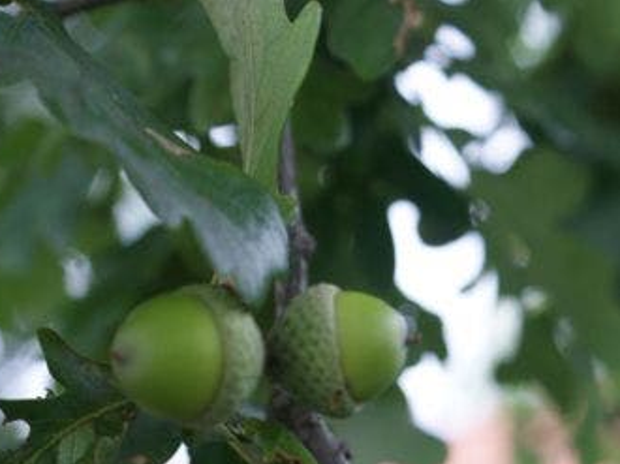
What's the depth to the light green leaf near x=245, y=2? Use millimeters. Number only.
365
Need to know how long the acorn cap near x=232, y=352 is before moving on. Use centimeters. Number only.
1.8
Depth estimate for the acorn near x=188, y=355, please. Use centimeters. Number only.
34.1
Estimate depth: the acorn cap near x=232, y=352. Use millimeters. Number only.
345
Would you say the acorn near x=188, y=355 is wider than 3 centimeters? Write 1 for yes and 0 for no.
0
